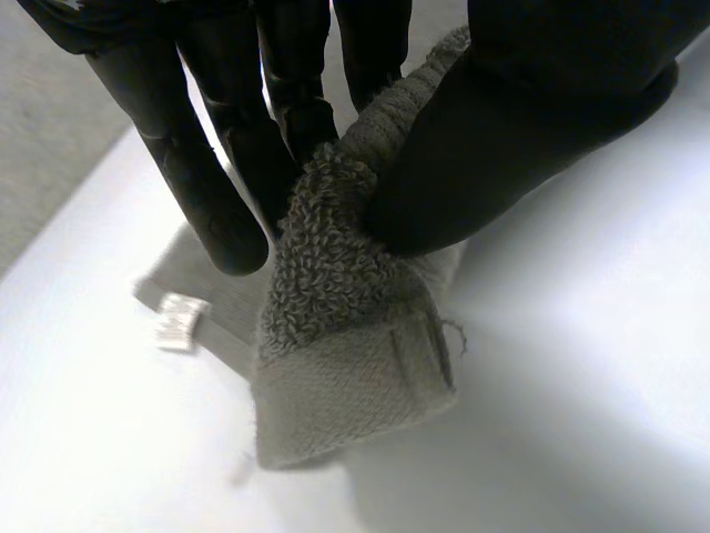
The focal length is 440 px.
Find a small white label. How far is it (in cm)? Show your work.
Location: (179, 313)
Edges: (169, 350), (187, 297)
Apparent span = √((187 − 169)² + (350 − 297)²) = 56 px
Real span ≈ 4.7 cm
Depth = focal length × real span ÷ apparent span = 440 × 4.7 ÷ 56 = 36.9 cm
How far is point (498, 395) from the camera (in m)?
0.251
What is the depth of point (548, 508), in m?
0.218
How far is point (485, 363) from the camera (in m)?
0.262
